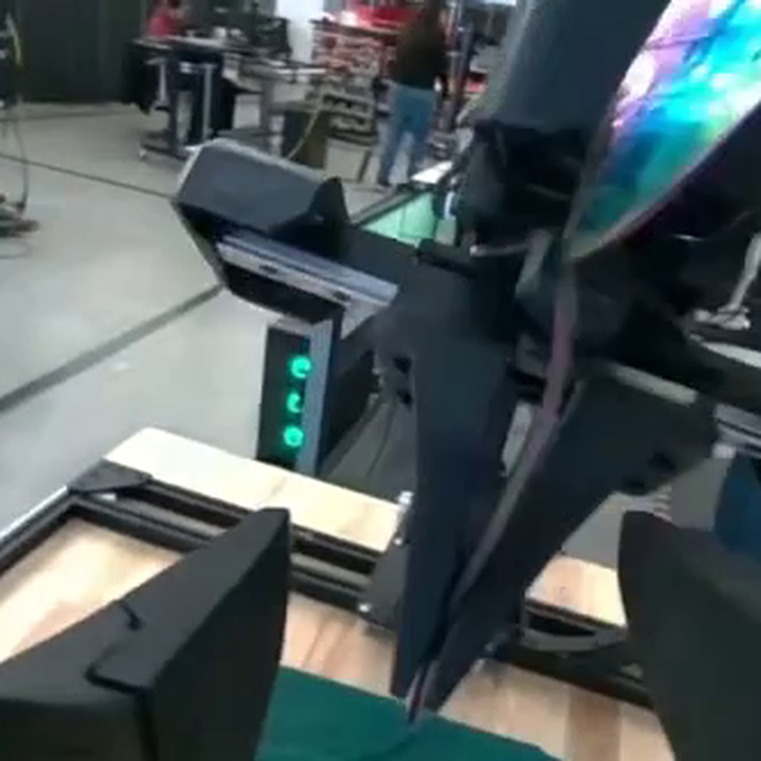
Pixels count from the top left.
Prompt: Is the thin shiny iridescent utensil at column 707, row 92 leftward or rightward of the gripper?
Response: right

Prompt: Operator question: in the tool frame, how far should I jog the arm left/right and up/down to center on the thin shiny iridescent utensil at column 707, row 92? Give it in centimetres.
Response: right 3.3, then up 6.3

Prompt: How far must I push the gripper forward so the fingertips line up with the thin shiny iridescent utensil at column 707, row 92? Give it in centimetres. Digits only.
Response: 1.7

